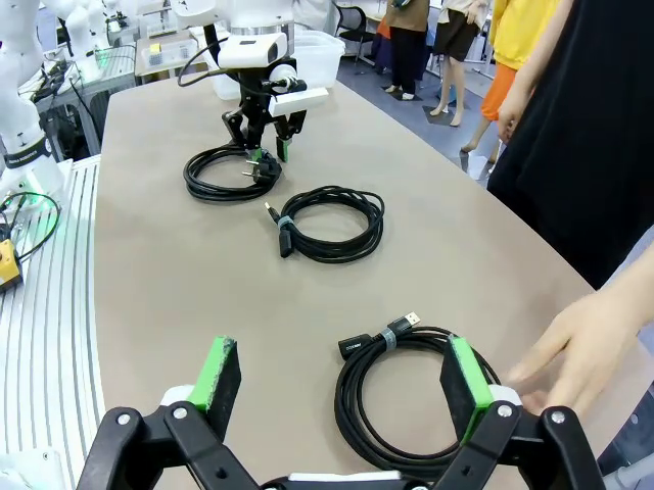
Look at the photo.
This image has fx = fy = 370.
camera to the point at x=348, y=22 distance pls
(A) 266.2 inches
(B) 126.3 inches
(B)
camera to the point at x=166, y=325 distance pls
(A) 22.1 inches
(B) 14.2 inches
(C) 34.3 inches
(B)
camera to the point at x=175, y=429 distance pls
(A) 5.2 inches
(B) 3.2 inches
(B)
